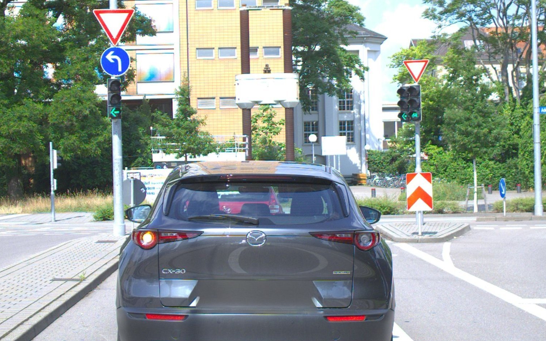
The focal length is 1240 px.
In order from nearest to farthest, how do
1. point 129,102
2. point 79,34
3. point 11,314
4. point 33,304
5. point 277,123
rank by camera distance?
point 11,314 → point 33,304 → point 79,34 → point 129,102 → point 277,123

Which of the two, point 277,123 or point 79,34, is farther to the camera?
point 277,123

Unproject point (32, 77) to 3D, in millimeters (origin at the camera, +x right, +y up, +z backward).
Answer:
(-12535, 4839, -64362)

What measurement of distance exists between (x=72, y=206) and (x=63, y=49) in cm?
897

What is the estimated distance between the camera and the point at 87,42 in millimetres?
65591

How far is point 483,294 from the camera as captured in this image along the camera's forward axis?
14959 millimetres

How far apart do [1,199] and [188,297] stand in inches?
2337

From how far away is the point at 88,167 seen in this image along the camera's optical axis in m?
71.1

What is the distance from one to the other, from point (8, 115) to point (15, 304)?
50828 millimetres

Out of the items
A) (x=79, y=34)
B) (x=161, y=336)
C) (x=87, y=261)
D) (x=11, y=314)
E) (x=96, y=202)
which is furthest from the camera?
(x=79, y=34)

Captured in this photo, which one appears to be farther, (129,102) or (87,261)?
(129,102)

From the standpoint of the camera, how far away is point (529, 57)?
78630 mm

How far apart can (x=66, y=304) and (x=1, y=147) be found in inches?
2036

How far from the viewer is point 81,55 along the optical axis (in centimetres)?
6502

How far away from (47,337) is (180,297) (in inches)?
142

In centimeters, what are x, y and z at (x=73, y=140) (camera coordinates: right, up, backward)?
(-1024, 152, -6357)

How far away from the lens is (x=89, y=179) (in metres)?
70.1

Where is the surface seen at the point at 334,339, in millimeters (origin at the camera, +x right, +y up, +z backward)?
(358, -976, -7229)

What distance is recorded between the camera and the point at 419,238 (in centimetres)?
2452

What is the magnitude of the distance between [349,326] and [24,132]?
184ft

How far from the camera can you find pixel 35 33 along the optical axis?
204 feet

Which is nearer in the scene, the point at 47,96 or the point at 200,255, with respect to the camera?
the point at 200,255

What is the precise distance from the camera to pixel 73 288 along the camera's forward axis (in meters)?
14.0
